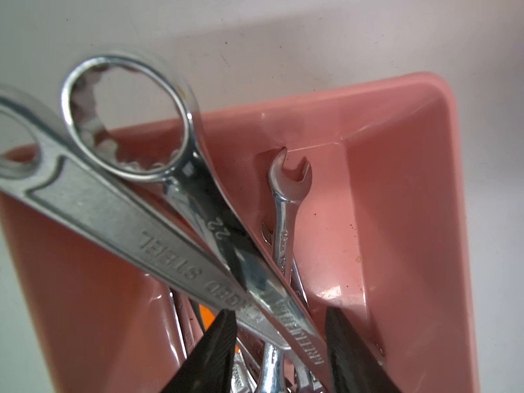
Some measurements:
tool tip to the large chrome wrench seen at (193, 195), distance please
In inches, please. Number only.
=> 2.4
